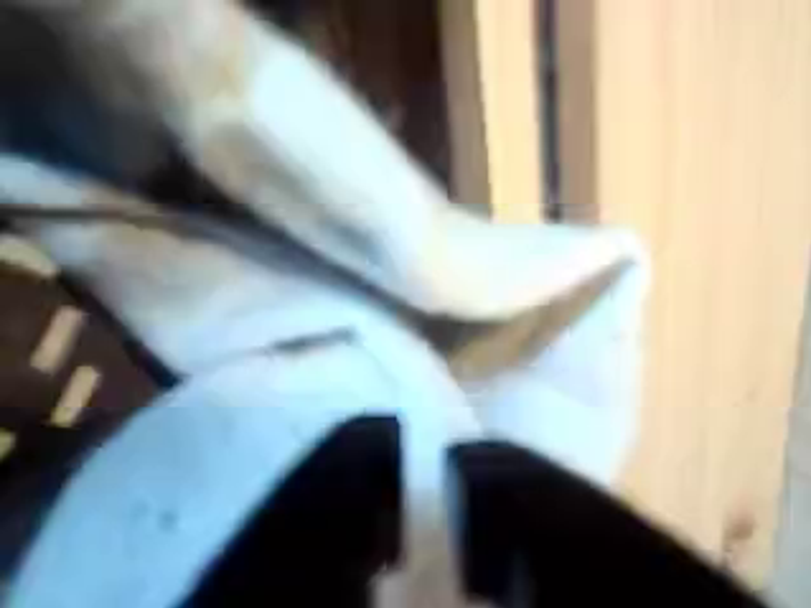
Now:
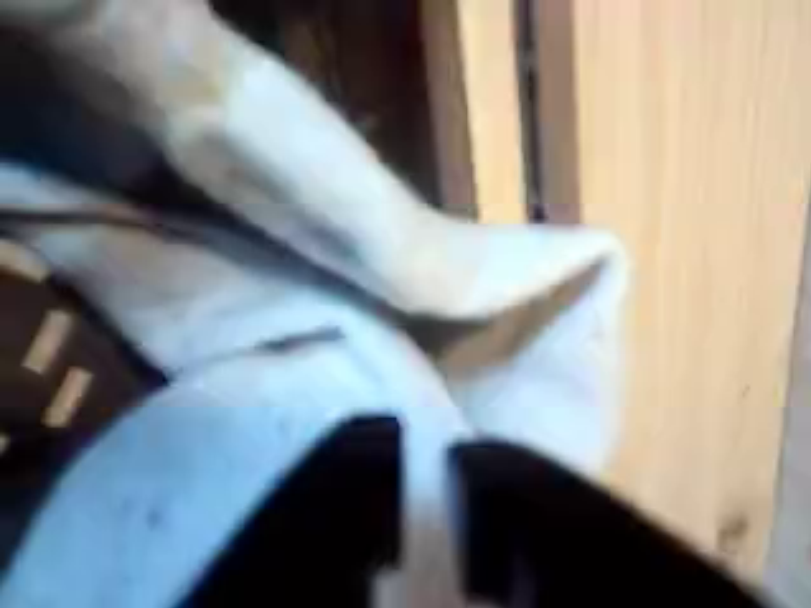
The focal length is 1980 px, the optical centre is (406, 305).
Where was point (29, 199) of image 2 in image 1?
[33, 199]
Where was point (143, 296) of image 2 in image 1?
[148, 297]
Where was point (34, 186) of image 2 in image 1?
[39, 186]
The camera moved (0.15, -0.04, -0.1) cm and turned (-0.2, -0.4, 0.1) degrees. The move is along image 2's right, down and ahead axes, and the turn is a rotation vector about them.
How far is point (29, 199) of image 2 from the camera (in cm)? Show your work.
Same point in image 1: (33, 199)
Lens distortion: small
Without the rotation = (33, 199) rotated by (0.2, 0.4, -0.1) degrees = (47, 193)
Parallax in x = 47 - 29 = 18 px
Pixels from centre = 47 - 406 = -359 px
Depth = (focal length · move right - pixels from centre · move ahead) / parallax = (1980 · 0.15 - (-359) · (-0.1)) / 18 = (297 - 35.9) / 18 = 261.1 / 18 = 14.5 cm
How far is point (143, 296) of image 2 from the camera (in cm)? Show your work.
Same point in image 1: (148, 297)
Lens distortion: small
Without the rotation = (148, 297) rotated by (0.2, 0.4, -0.1) degrees = (162, 291)
Parallax in x = 162 - 143 = 19 px
Pixels from centre = 162 - 406 = -244 px
Depth = (focal length · move right - pixels from centre · move ahead) / parallax = (1980 · 0.15 - (-244) · (-0.1)) / 19 = (297 - 24.4) / 19 = 272.6 / 19 = 14.3 cm
